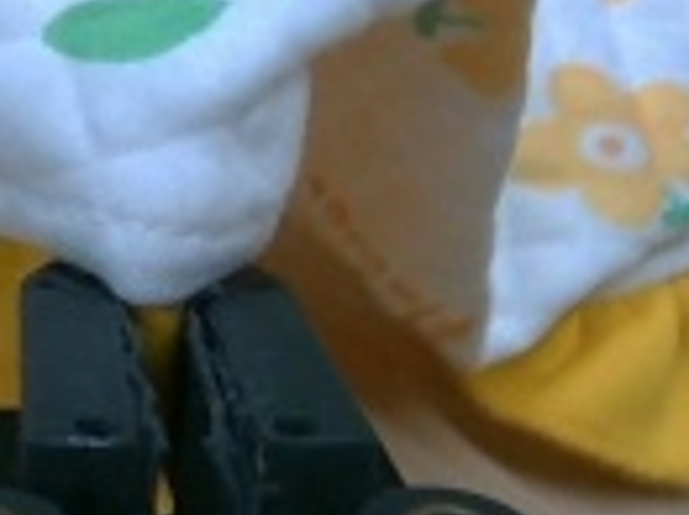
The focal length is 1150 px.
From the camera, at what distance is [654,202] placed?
0.182 meters

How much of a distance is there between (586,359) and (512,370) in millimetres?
10

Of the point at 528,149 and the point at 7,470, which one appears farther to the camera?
the point at 528,149

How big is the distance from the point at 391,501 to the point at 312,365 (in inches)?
0.54

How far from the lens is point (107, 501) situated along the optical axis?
7.4 centimetres

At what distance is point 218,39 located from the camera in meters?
0.090

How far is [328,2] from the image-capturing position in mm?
93

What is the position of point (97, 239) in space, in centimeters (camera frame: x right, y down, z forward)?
(-2.0, -0.2, 9.1)

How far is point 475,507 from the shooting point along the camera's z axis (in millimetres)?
76

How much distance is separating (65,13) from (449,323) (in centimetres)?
8.8

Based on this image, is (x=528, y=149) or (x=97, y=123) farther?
(x=528, y=149)

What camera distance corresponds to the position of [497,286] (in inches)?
6.68

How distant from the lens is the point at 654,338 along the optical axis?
179 millimetres

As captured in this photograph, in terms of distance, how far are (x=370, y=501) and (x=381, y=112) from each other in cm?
6.4

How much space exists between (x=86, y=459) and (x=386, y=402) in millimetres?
116

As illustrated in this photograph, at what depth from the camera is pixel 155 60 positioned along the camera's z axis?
88mm

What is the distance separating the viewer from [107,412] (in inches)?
3.02

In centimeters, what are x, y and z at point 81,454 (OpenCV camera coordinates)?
(-1.7, 1.3, 7.3)

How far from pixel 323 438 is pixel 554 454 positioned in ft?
0.366

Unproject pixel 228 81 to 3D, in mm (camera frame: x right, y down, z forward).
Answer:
(-9, -14, 89)
